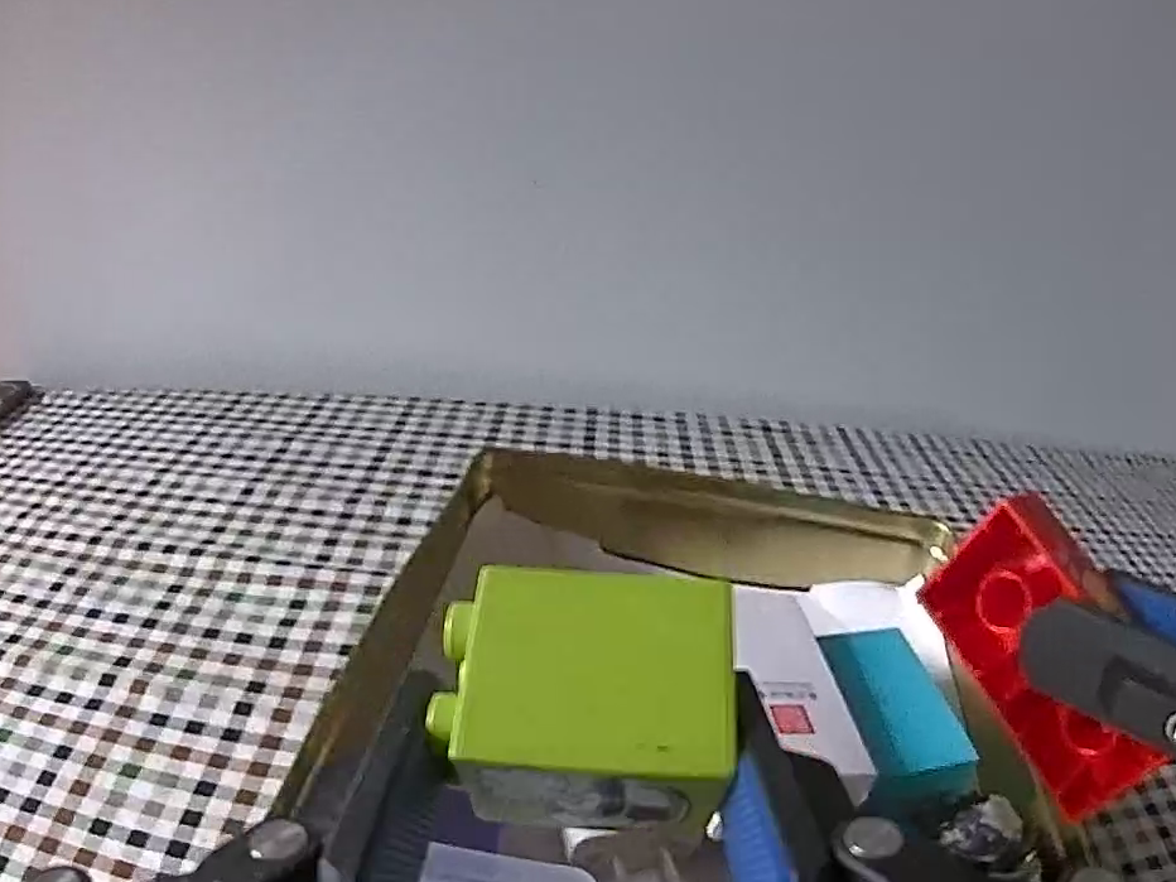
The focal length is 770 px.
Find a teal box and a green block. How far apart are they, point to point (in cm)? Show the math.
Teal box: pixel (923, 753), depth ≈ 19.8 cm
Green block: pixel (593, 708), depth ≈ 10.1 cm
Difference across the image ≈ 10.8 cm
Depth difference = 19.8 − 10.1 = 9.7 cm
Distance = √(difference across the image² + depth difference²) = √(10.8² + 9.7²) = 14.5 cm
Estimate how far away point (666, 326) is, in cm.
48.3
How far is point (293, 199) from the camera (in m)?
0.434
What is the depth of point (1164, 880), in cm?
18.8
